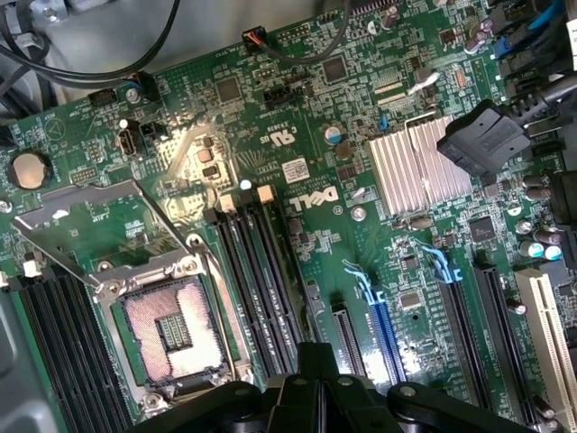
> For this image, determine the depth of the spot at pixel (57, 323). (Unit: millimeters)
approx. 209 mm
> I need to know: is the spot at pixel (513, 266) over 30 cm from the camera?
no
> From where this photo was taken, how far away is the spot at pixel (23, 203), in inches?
approx. 8.2 in
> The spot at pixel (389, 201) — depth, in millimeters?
approx. 184 mm
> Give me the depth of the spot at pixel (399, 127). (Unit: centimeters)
approx. 19.1 cm
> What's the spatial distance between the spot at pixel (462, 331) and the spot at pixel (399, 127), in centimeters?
approx. 11.5 cm
